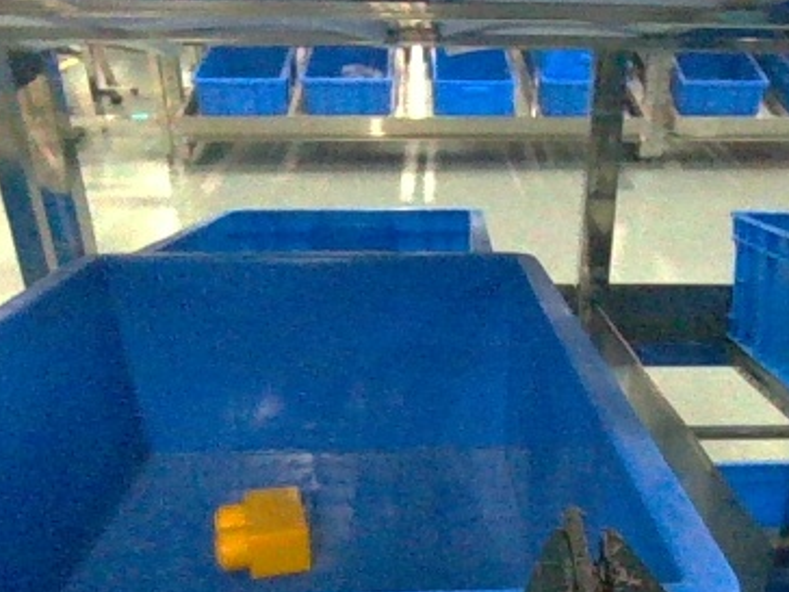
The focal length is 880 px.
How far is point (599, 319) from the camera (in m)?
1.097
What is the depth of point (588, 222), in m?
1.100
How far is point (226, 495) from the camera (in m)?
0.668
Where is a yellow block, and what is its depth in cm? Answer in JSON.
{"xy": [265, 532], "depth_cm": 55.7}
